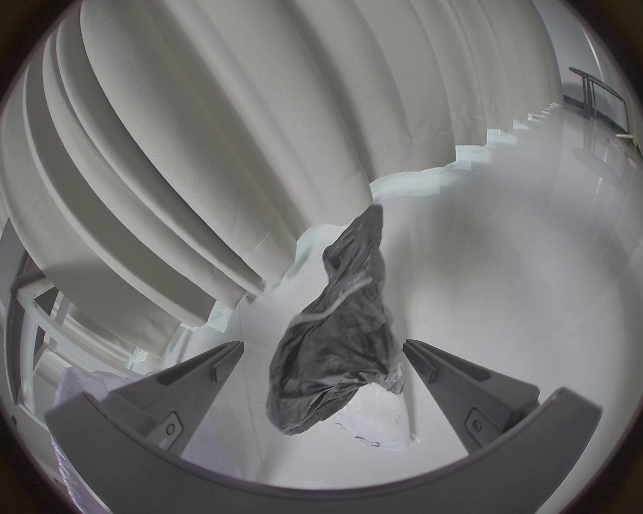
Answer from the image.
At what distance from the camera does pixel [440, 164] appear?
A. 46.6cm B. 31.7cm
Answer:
B
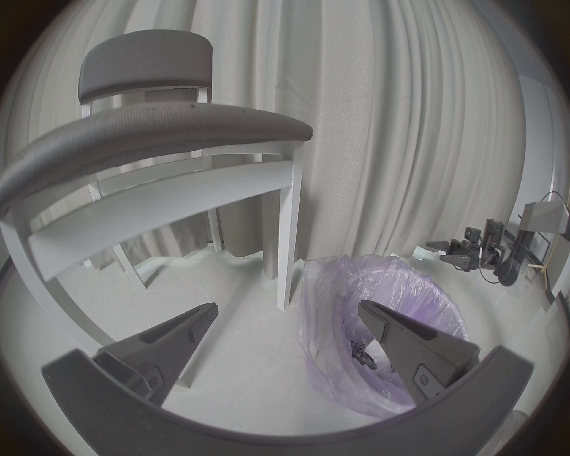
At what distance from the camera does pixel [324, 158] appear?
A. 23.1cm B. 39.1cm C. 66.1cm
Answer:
B
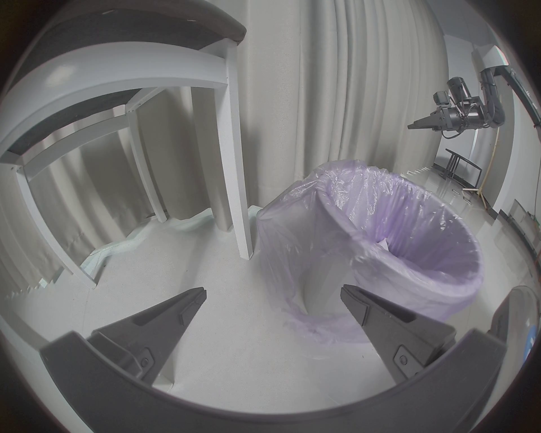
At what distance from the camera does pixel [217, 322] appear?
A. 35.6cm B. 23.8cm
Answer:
B
